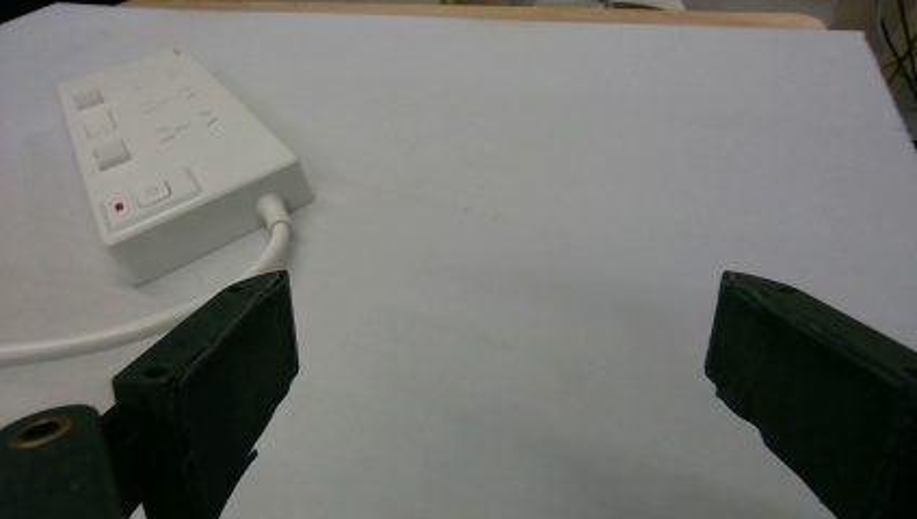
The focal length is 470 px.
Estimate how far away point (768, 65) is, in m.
0.286
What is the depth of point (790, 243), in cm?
18.2
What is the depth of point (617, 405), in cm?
14.3
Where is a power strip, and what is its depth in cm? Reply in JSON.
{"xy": [182, 161], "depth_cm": 22.2}
